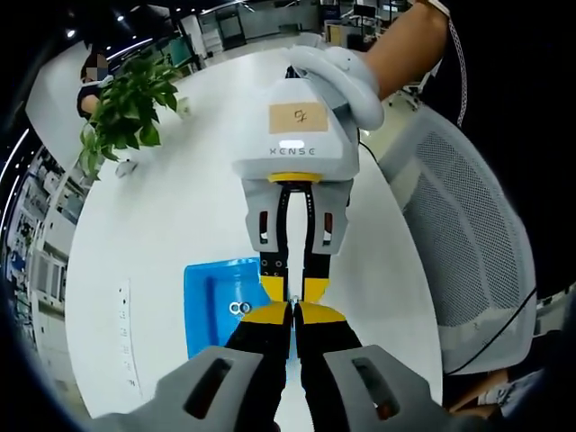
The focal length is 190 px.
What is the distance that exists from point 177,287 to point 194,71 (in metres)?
1.851

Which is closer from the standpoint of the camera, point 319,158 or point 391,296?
point 319,158

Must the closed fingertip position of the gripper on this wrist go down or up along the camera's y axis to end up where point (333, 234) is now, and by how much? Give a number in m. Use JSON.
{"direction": "up", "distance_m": 0.044}

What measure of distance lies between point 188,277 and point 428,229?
409 mm

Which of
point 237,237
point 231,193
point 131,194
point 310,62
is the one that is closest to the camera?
point 310,62

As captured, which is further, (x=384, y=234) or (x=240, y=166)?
(x=384, y=234)

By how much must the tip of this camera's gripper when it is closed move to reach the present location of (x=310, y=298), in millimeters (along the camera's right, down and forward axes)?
(13, 14, 41)

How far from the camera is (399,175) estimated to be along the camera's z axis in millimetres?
333

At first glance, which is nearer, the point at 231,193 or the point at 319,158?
the point at 319,158

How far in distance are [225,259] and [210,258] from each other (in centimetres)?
3.0

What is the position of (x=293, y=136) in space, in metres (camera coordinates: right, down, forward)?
(0.001, -0.035, 0.078)

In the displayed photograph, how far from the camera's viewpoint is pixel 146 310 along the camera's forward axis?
255 millimetres

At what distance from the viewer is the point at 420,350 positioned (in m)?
0.180

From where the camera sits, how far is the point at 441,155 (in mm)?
233

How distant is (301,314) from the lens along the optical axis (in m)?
0.096

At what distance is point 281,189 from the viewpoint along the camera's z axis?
147 mm

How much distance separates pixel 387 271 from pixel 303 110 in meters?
0.259

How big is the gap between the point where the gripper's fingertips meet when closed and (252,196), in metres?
0.090

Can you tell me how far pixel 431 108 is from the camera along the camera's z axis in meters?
0.212

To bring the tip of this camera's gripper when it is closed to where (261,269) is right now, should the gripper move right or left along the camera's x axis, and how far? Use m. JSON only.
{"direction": "left", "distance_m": 0.030}

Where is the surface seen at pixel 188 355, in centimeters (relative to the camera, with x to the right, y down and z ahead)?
(-13.7, 18.3, 17.3)

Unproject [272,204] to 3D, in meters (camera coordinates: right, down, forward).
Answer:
(-0.016, -0.009, 0.152)

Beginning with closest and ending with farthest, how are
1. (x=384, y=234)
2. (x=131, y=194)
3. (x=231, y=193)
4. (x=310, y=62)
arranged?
(x=310, y=62) < (x=384, y=234) < (x=231, y=193) < (x=131, y=194)

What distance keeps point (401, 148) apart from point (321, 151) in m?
0.305

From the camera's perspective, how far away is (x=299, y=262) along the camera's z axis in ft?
0.916

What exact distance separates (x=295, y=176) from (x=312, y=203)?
61 mm

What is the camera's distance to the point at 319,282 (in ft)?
0.513
